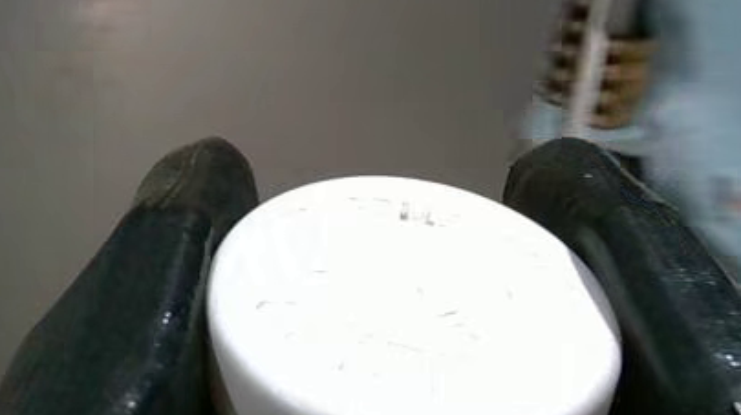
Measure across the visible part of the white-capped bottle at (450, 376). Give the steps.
True size ~ 3.3 cm
Opposite edges: (218, 376), (619, 376)
Size in the image = 619 - 218 = 401 px
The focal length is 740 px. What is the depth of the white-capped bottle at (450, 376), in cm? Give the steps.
Depth = focal length * true size / size in the image = 740 * 3.3 / 401 = 6.1 cm
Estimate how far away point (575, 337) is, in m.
0.063
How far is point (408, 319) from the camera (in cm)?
6.3
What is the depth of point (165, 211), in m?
0.077
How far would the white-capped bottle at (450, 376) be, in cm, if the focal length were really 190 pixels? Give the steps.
Depth = focal length * true size / size in the image = 190 * 3.3 / 401 = 1.6 cm
